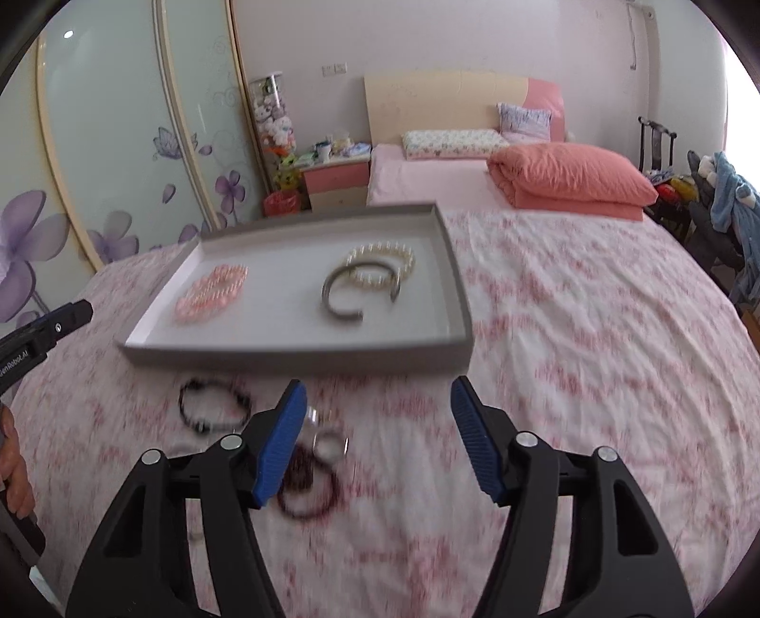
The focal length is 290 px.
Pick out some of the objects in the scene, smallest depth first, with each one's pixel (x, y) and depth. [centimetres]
1. black bracelet: [298, 478], 14.3 cm
2. silver ring: [329, 447], 16.0 cm
3. black bracelet: [202, 427], 16.9 cm
4. silver ring: [357, 315], 22.9 cm
5. pink beaded bracelet: [210, 294], 27.1 cm
6. pearl bracelet: [403, 252], 28.8 cm
7. pink folded quilt: [563, 177], 82.8 cm
8. floral pillow: [477, 143], 144.8 cm
9. floral pillow: [519, 125], 154.3 cm
10. red trash bin: [282, 202], 177.8 cm
11. pink nightstand: [341, 182], 177.9 cm

